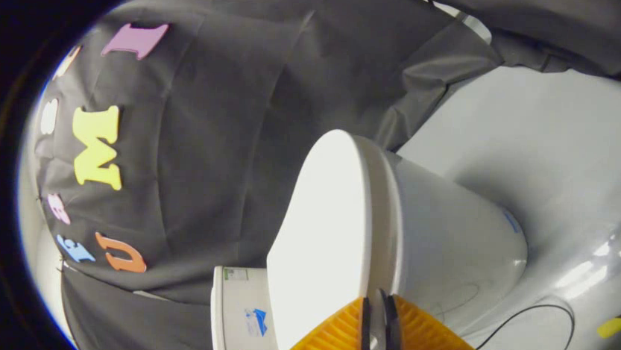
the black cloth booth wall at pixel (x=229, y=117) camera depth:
87 centimeters
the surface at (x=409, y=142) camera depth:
99 centimeters
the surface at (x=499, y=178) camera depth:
48 centimeters
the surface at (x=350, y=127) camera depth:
99 centimeters
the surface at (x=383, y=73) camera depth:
84 centimeters
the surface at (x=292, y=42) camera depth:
75 centimeters
